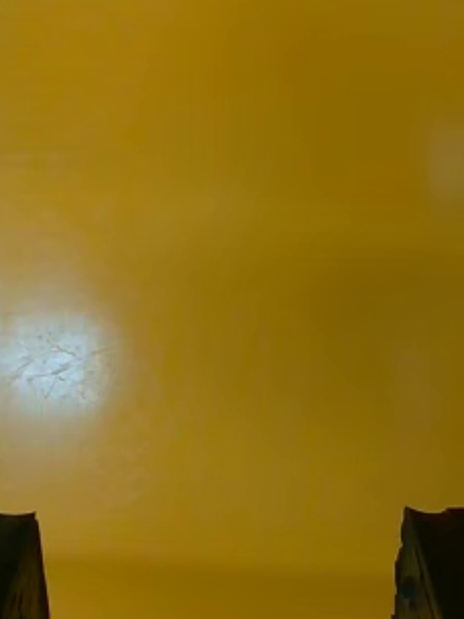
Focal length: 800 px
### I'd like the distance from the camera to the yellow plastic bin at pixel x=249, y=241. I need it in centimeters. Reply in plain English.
The camera is separated from the yellow plastic bin at pixel x=249, y=241 by 23.3 cm.

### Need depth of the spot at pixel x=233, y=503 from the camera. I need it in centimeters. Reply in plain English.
In this image, the depth of the spot at pixel x=233, y=503 is roughly 28.9 cm.

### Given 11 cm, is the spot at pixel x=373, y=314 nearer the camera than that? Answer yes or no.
no

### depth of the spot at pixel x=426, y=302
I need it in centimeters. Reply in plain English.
In camera coordinates, the spot at pixel x=426, y=302 has a depth of 24.8 cm.

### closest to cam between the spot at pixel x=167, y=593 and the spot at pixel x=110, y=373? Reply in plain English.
When the spot at pixel x=167, y=593 and the spot at pixel x=110, y=373 are compared by distance to the camera, the closer is the spot at pixel x=110, y=373.

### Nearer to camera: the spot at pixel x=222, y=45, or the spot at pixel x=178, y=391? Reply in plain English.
Measured from the camera, the closer of the spot at pixel x=222, y=45 and the spot at pixel x=178, y=391 is the spot at pixel x=222, y=45.

